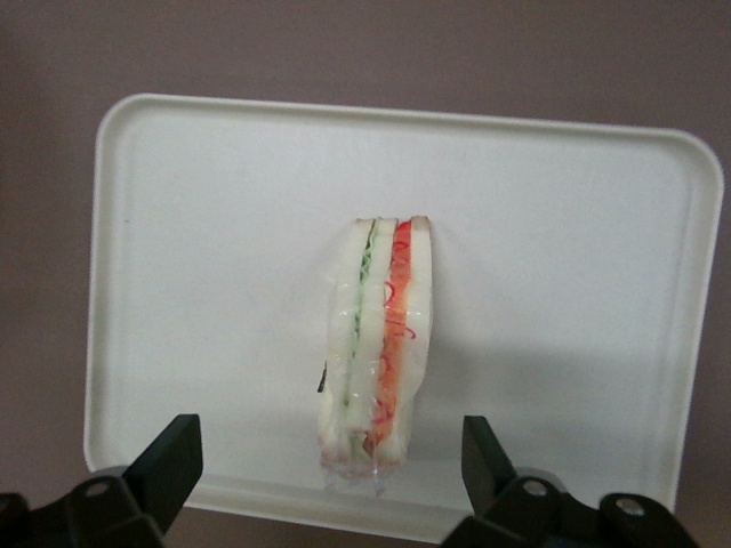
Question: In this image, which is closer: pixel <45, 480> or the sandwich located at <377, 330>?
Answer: The sandwich located at <377, 330>

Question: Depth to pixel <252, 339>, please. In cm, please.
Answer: Approximately 29.0 centimetres

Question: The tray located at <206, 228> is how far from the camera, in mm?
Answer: Approximately 288 millimetres

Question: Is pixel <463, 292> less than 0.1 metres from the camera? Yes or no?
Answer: No

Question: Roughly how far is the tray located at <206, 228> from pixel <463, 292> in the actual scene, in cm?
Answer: Approximately 17.0 centimetres

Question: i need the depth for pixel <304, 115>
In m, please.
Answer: Approximately 0.278 metres

